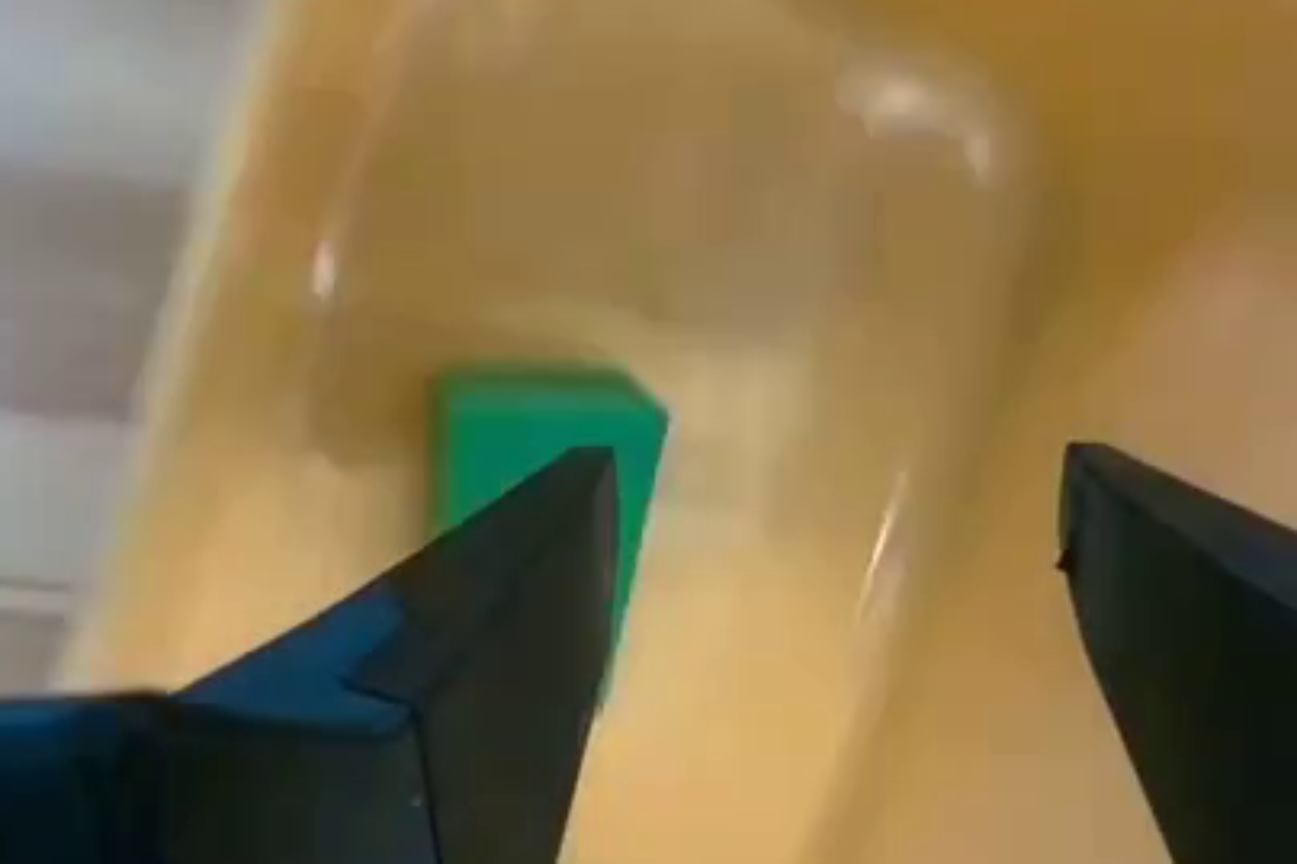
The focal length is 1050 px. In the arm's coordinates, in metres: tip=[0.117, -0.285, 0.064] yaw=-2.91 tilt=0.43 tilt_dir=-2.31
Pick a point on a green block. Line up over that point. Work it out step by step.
Green block: at (521, 412)
Going straight down, the gripper lands at: (666, 373)
Error right in the image ≈ -0.026 m
Error up in the image ≈ -0.001 m
Image right, in the arm's axes = (cos(yaw), sin(yaw)) = (cos(-2.91), sin(-2.91)) = (-0.973, -0.230)
Image up, in the arm's axes = (-sin(yaw), cos(yaw)) = (0.230, -0.973)
Move = error right · image right + error up · image up = -0.026 · (-0.973, -0.230) + (-0.001) · (0.230, -0.973) = (0.025, 0.007) m
Target = tip + move = (0.117, -0.285) + (0.025, 0.007) = (0.142, -0.278) m
Distance to move = √(0.025² + 0.007²) = 0.026 m
Lined up to begin with (within 0.02 m)? 0.026 ≥ 0.02, so no
